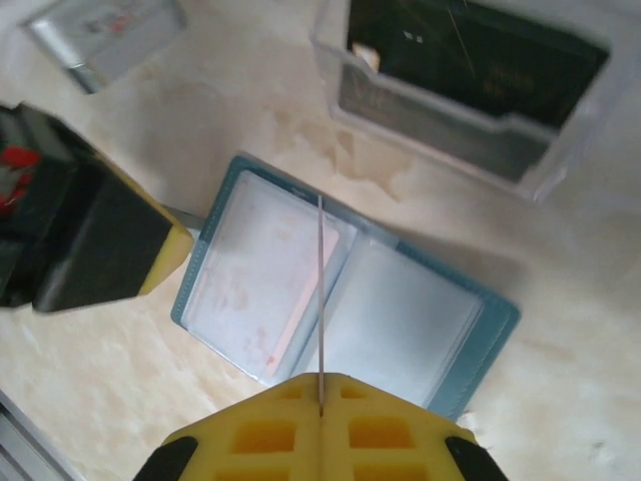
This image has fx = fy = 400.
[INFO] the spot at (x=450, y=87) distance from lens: 15 centimeters
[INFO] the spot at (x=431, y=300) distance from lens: 17 centimeters
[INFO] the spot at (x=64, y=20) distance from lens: 11 centimeters
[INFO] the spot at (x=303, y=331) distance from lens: 19 centimeters
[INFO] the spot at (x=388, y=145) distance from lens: 19 centimeters
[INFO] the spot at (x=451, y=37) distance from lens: 13 centimeters
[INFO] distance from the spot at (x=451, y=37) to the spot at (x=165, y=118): 17 centimeters
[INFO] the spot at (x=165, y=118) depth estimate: 23 centimeters
